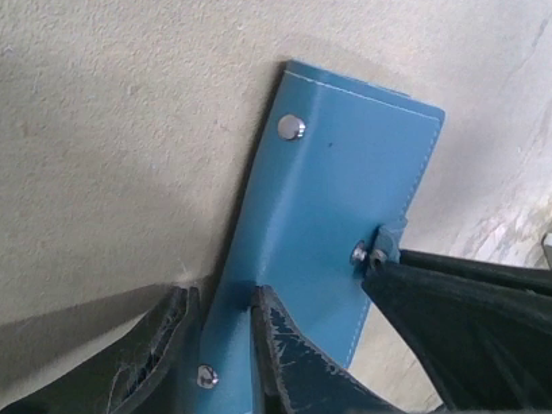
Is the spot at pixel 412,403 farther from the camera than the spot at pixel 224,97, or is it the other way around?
Between the spot at pixel 412,403 and the spot at pixel 224,97, the greater distance from the camera belongs to the spot at pixel 412,403.
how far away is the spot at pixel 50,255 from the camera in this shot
By my estimate, the spot at pixel 50,255 is 0.122m from the camera.
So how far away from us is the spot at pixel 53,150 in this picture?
The distance between the lens and the spot at pixel 53,150 is 0.113m.
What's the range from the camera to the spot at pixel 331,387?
The distance from the camera to the spot at pixel 331,387 comes out to 0.082m.
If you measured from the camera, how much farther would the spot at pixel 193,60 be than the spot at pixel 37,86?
Subtracting the depth of the spot at pixel 37,86 from that of the spot at pixel 193,60 gives 0.024m.
